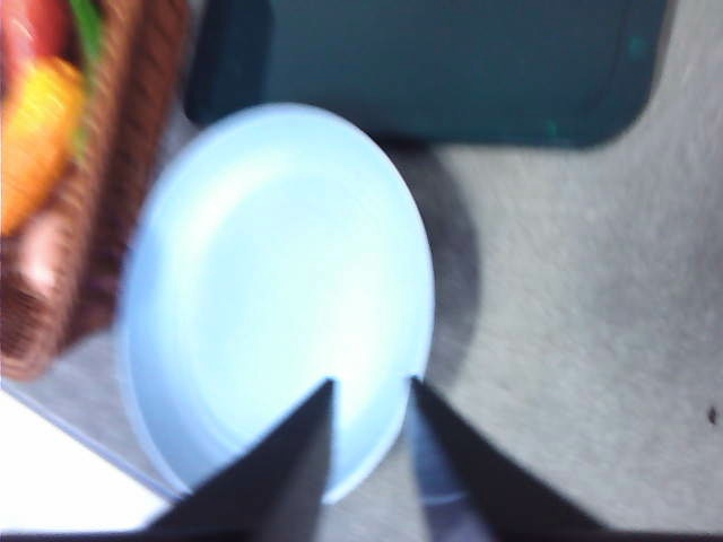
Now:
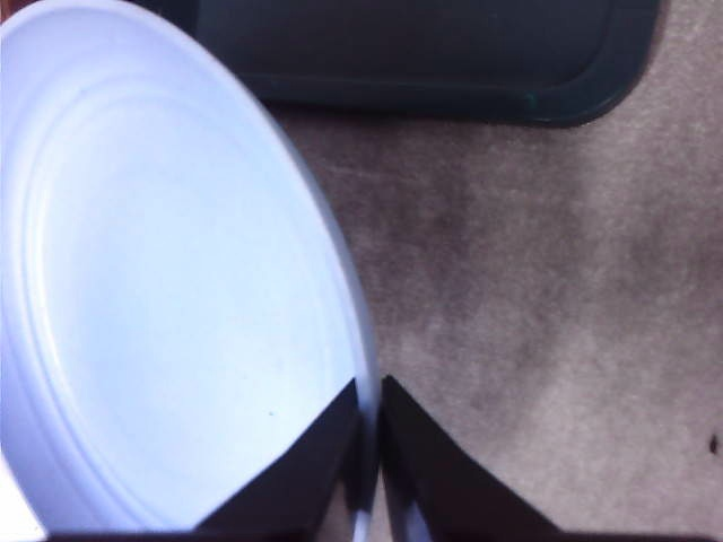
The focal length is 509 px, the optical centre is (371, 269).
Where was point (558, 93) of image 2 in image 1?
[575, 122]
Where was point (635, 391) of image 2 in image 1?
[643, 370]
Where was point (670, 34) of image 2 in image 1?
[668, 72]
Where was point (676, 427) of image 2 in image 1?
[679, 401]
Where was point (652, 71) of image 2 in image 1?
[654, 104]
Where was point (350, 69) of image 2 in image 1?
[402, 106]
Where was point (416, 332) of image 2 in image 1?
[450, 325]
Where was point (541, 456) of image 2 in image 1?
[562, 431]
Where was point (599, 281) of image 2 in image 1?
[611, 277]
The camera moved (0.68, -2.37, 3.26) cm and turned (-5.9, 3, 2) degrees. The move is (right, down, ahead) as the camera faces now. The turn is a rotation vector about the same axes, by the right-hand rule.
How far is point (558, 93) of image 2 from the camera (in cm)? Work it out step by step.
In image 1: (575, 122)
Lens distortion: small
With the camera's turn undone = (575, 122) rotated by (5.9, -3, -2) degrees = (545, 60)
Shift in y = 60 − 93 = -33 px
Pixels from centre = 60 − 269 = -209 px
Depth = (focal length × move down − pixels from centre × move ahead) / shift = (509 × (-2.37) − (-209) × 3.26) / (-33) = (-1206.33 − (-681.34)) / (-33) = -524.99 / (-33) = 15.9 cm
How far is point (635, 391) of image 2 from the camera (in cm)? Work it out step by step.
In image 1: (643, 370)
Lens distortion: small
With the camera's turn undone = (643, 370) rotated by (5.9, -3, -2) degrees = (609, 306)
Shift in y = 306 − 391 = -85 px
Pixels from centre = 306 − 269 = 37 px
Depth = (focal length × move down − pixels from centre × move ahead) / shift = (509 × (-2.37) − 37 × 3.26) / (-85) = (-1206.33 − 120.62) / (-85) = -1326.95 / (-85) = 15.6 cm
